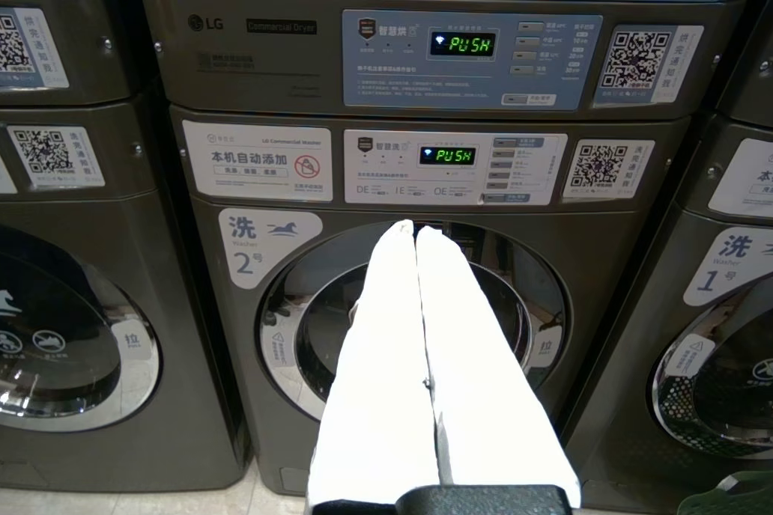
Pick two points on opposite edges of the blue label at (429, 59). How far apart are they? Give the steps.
Real size ≈ 27.7 cm
Endpoints: (343, 58), (589, 63)
Size in pixels = √((589 − 343)² + (63 − 58)²) = 246 px
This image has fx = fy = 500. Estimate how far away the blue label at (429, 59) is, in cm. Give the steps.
Distance from the camera = focal length × real size ÷ size in pixels = 500 × 27.7 ÷ 246 = 56.3 cm
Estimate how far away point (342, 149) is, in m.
0.62
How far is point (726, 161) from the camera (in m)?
0.64
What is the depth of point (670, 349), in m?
0.84
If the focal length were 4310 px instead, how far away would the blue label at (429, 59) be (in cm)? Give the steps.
Distance from the camera = focal length × real size ÷ size in pixels = 4310 × 27.7 ÷ 246 = 485.3 cm
